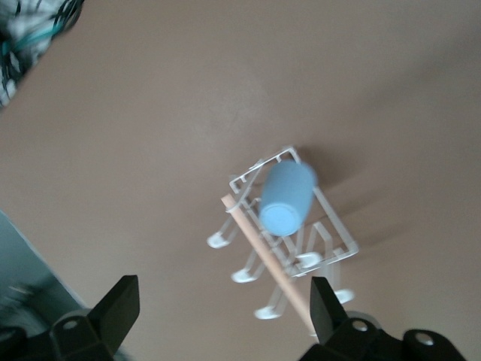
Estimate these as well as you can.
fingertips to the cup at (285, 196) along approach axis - 8.1 in.
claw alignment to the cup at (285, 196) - Right: 2.5 in; up: 1.1 in.
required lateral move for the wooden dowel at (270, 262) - Right.
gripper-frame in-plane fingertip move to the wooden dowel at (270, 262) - Right: 1.8 in; down: 2.3 in.
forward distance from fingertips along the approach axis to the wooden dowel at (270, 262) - 8.3 in.
